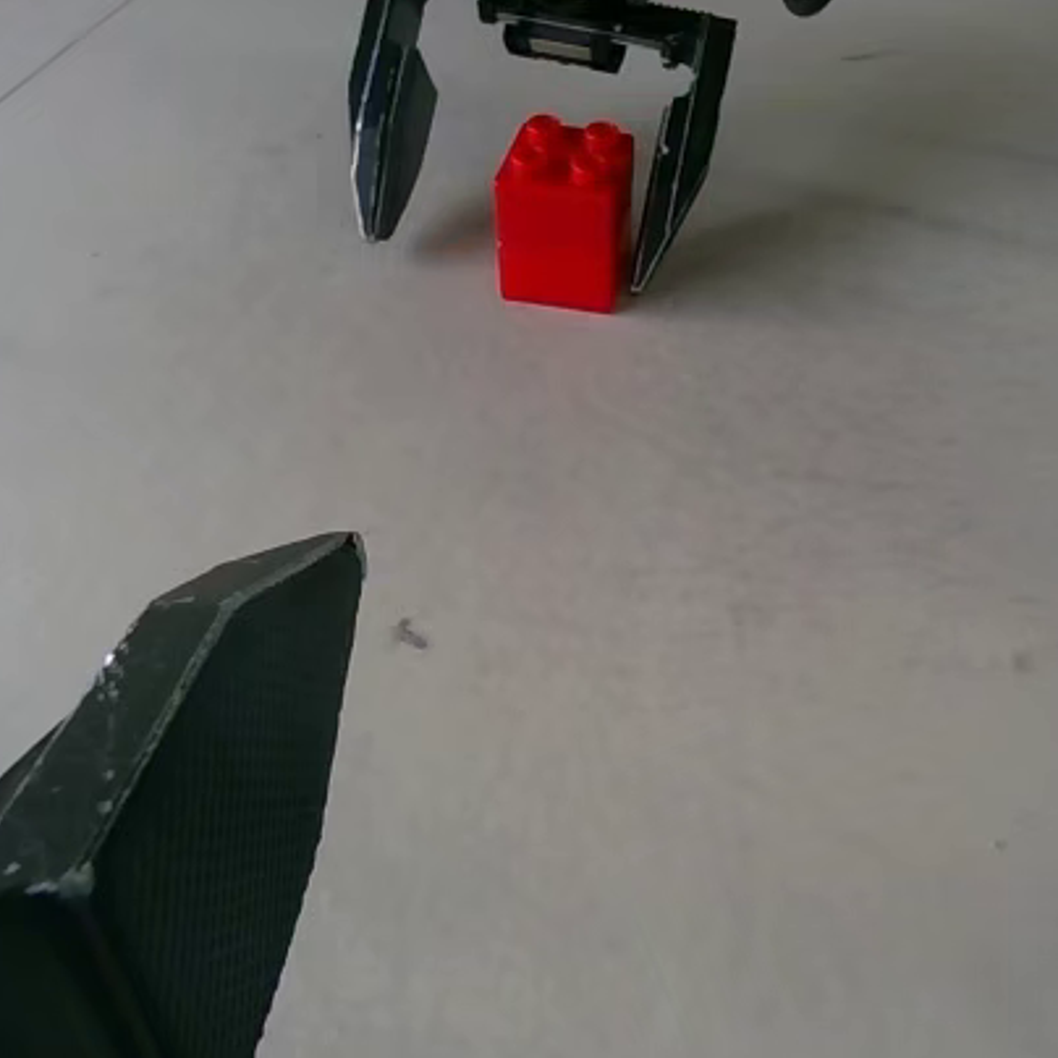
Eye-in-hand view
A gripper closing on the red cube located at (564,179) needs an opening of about 3 cm.
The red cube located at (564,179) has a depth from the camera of 26 cm.
